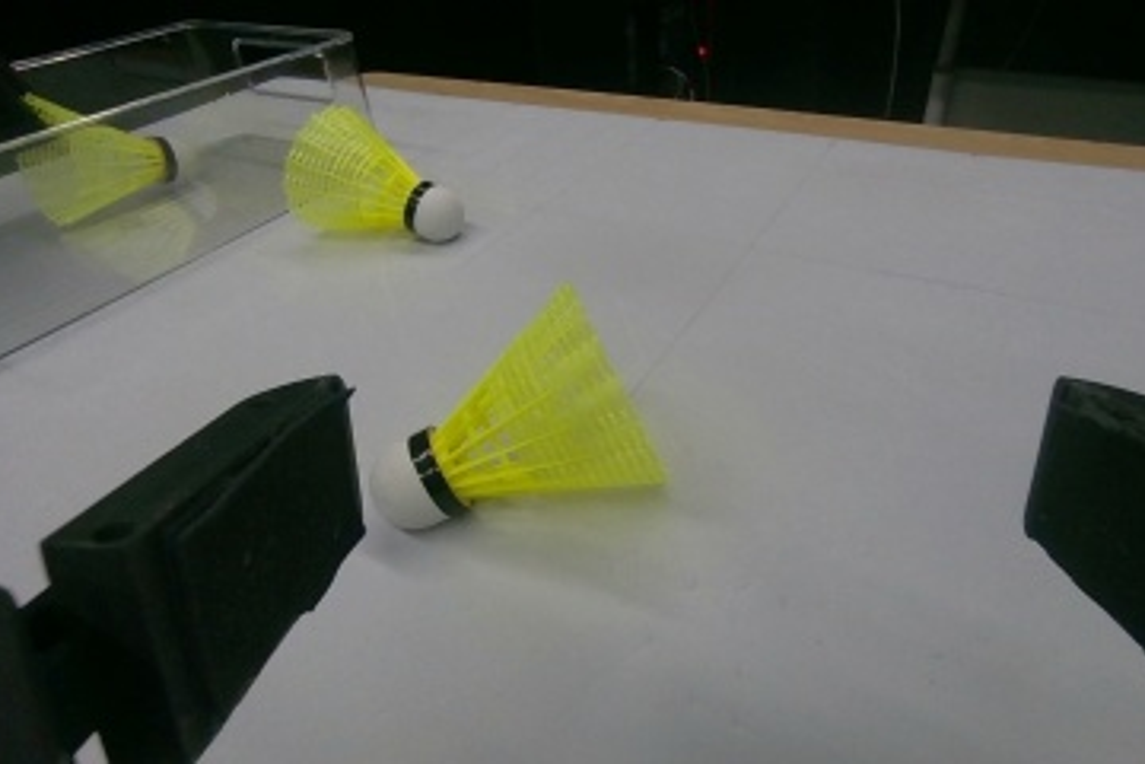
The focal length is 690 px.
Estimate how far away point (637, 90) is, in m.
1.665
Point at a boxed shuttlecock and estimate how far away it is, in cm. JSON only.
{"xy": [128, 132], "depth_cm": 29.6}
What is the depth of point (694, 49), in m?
1.748
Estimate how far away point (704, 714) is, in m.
0.157
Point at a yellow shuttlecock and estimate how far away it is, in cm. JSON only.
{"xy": [87, 167], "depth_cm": 28.8}
